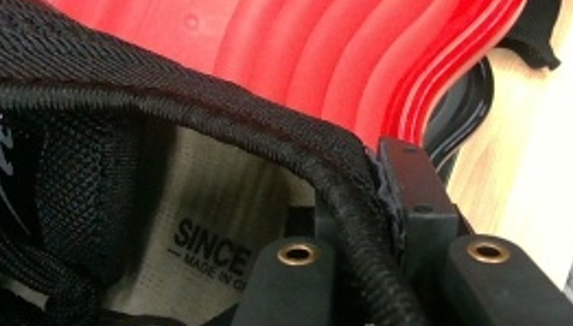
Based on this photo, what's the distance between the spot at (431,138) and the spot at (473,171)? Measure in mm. Straight line: 116 mm.
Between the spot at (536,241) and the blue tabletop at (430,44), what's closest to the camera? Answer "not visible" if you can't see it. not visible
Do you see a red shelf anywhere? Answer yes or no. Yes
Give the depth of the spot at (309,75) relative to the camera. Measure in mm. Roughly 243 mm.
